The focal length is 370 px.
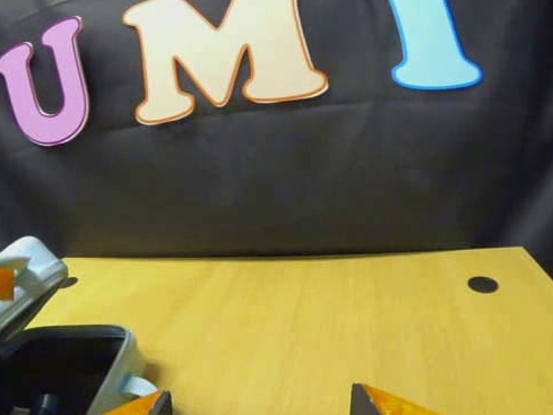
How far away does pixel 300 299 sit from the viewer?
2.007ft

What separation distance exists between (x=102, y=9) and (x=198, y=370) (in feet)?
2.689

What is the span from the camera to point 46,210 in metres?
0.787

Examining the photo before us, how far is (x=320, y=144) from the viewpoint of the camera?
2.202 ft

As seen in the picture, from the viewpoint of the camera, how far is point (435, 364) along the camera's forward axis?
16.15 inches

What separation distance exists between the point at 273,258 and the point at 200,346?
0.320 metres

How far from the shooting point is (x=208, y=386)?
416mm

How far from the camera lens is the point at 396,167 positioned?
672mm

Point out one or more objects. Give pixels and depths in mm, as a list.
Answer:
- wooden table (301, 335): 513 mm

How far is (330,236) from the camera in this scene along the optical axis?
74.2 centimetres

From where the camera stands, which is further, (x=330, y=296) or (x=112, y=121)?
(x=112, y=121)

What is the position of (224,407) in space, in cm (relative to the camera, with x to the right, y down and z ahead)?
(-6.1, 27.4, 37.6)

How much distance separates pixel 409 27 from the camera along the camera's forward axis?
585 mm

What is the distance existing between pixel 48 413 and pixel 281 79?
2.323 ft

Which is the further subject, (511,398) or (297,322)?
(297,322)

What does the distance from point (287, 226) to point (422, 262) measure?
0.956 feet

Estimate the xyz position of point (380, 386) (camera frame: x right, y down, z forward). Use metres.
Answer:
(0.135, 0.249, 0.391)
